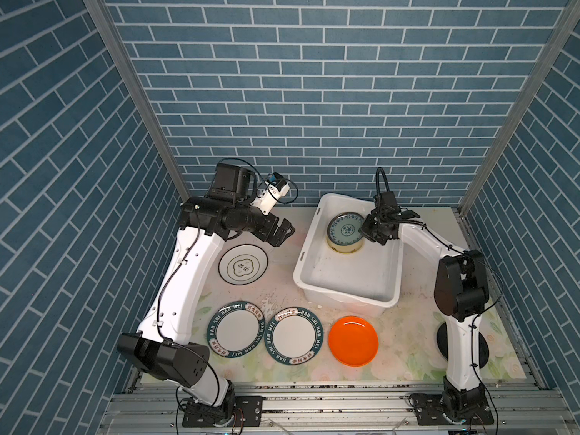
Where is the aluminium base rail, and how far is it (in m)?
(297, 418), 0.742 m
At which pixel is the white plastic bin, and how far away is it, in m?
(361, 284), 1.004 m
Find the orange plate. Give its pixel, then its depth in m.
(353, 340), 0.870 m
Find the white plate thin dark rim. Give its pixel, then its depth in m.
(244, 264), 1.048 m
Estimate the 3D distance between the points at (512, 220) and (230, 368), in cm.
103.1
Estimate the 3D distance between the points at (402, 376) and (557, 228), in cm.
59.8
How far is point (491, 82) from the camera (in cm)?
87.3
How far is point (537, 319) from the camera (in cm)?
85.7
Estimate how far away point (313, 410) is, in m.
0.763
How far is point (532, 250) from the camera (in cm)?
87.0
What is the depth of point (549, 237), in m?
0.812
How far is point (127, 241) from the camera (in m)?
0.830
